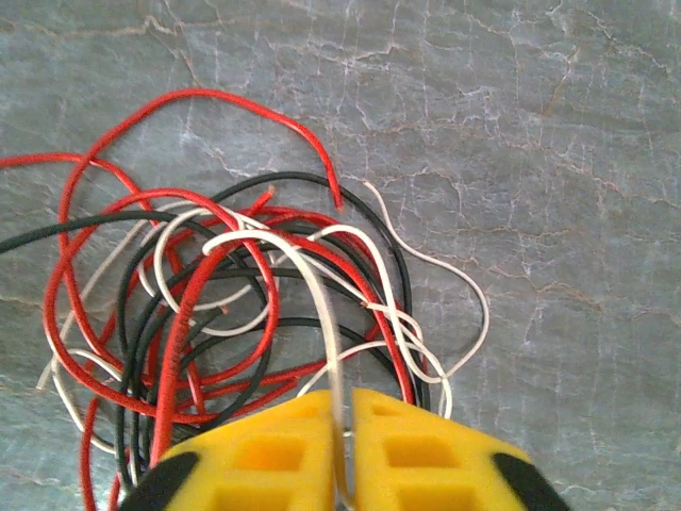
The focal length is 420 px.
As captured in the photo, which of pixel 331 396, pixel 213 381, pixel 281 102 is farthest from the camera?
pixel 281 102

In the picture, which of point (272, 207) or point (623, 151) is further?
point (623, 151)

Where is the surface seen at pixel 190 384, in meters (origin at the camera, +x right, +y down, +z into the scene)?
(-0.058, 0.050, 0.156)

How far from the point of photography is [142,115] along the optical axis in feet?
0.564

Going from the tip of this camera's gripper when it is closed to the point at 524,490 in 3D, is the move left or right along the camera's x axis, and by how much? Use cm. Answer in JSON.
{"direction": "right", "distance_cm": 2.4}

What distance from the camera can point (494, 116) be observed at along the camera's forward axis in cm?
19.0

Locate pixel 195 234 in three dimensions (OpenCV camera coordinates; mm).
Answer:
(-61, -7, 170)

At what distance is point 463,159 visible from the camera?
0.186 metres

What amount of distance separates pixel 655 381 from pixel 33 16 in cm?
31.2

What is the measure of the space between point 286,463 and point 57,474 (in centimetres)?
13.7

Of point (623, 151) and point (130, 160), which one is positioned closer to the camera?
point (130, 160)

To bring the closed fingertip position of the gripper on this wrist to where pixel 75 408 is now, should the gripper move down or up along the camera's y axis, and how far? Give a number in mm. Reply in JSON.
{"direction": "down", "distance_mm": 24}

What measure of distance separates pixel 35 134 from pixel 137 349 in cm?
9.9

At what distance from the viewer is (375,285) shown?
16.3 cm

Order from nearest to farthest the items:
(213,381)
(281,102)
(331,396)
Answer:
1. (331,396)
2. (213,381)
3. (281,102)

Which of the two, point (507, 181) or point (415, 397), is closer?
point (415, 397)

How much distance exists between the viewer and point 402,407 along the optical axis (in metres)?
0.080

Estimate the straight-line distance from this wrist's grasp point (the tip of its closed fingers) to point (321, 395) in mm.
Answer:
11

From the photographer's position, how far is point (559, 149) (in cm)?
19.1

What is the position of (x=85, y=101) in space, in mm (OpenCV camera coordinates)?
(-108, -63, 172)

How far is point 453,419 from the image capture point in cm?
17.3

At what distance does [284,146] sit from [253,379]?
9.6 centimetres

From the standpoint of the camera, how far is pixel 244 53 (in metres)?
0.181

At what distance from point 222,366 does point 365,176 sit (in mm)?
99

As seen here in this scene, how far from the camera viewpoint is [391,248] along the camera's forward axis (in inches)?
7.02

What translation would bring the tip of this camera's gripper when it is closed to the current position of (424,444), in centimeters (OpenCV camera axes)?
(1.3, -0.2, -2.2)

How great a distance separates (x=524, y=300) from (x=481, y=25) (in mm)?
129
